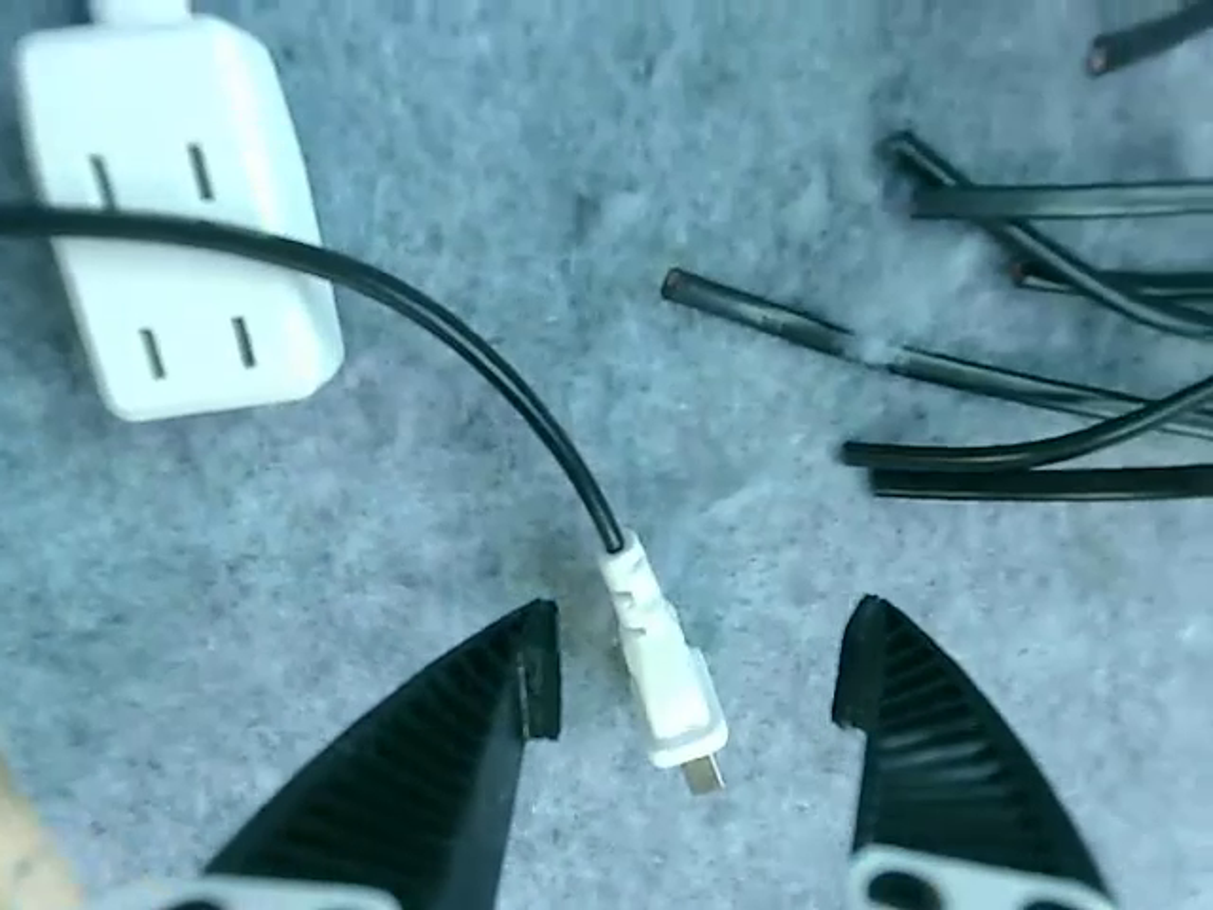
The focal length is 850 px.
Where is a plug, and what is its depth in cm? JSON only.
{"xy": [658, 679], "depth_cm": 14.1}
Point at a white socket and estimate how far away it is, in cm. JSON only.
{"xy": [181, 203], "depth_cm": 10.9}
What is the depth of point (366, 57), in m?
0.119
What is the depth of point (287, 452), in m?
0.138
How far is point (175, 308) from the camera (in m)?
0.114
